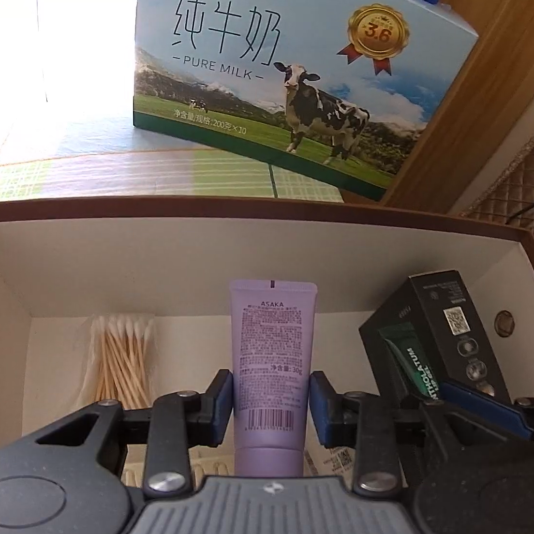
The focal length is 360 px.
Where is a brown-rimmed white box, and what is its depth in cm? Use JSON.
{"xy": [231, 209], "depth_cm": 16.0}
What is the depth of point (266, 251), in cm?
18.9
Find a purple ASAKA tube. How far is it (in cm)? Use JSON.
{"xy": [273, 371], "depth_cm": 13.9}
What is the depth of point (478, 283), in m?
0.257
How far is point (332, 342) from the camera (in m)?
0.263
